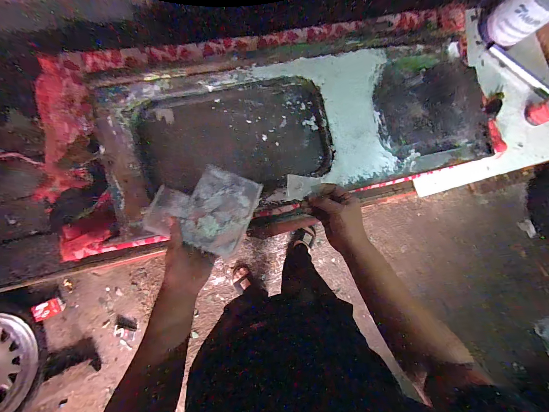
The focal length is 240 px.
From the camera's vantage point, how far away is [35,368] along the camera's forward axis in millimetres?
1109

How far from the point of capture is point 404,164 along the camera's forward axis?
0.639 metres

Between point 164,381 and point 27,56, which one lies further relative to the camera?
point 27,56

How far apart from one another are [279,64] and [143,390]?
68.6 centimetres

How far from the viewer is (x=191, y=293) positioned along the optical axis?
392mm

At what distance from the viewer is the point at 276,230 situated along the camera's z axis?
51.09 inches

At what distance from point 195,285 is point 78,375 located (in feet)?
4.210

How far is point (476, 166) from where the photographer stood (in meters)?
0.743

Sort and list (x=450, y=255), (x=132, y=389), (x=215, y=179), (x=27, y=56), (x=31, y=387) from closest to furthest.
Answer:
1. (x=132, y=389)
2. (x=215, y=179)
3. (x=27, y=56)
4. (x=31, y=387)
5. (x=450, y=255)

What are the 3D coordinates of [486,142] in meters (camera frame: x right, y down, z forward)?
(0.594, -0.179, 0.678)

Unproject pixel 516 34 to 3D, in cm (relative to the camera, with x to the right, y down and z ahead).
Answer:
(72.5, -51.3, 72.6)

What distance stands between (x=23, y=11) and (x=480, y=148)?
3.726ft

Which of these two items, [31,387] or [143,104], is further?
[31,387]

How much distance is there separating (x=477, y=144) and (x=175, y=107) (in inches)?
31.49

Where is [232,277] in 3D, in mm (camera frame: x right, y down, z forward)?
(-214, 366, 1238)

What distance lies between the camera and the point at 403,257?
4.614 ft

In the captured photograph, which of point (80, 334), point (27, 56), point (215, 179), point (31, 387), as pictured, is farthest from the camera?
point (80, 334)

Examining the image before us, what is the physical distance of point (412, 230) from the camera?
1.416m

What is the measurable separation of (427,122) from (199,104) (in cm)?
60.5

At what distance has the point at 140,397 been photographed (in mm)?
311

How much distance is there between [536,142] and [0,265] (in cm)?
153.3

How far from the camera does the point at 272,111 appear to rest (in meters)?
0.617

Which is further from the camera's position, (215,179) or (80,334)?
(80,334)
